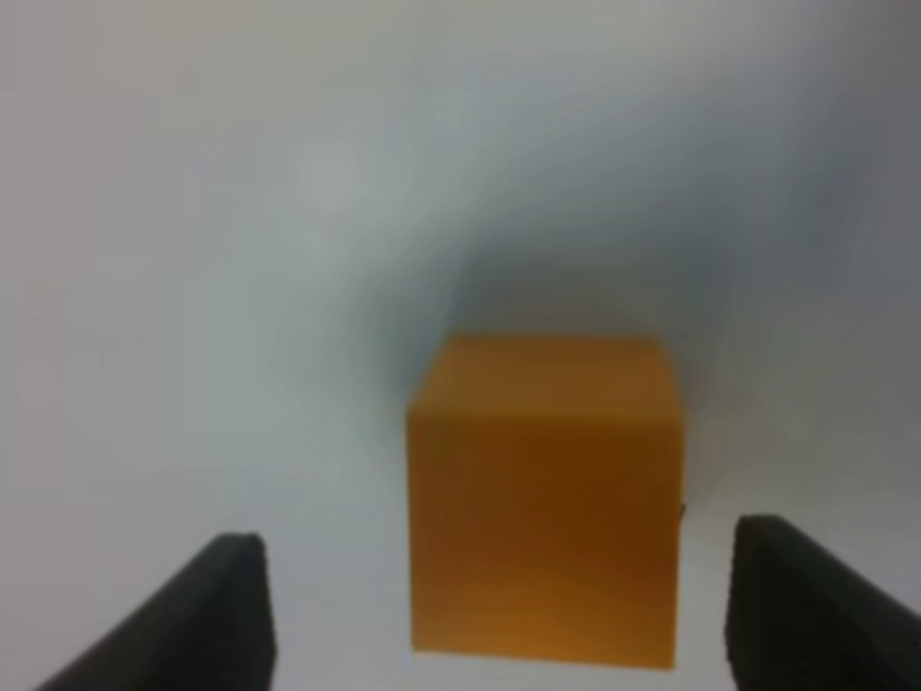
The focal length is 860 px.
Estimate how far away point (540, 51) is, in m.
0.14
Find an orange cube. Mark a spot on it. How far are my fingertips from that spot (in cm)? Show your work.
Where the fingertips would meet: pixel (491, 573), depth ≈ 12.0 cm
Orange cube: pixel (544, 490), depth ≈ 11.8 cm
Ahead = object depth - fingertip depth = 11.8 - 12.0 = -0.2 cm
Right of the fingertips ≈ 0.7 cm
Down from the fingertips ≈ -1.2 cm
Total distance = sqrt(ahead^2 + right^2 + down^2) = sqrt((-0.2)^2 + 0.7^2 + (-1.2)^2) = 1.4 cm
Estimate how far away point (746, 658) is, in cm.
11.4
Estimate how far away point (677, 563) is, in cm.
11.9
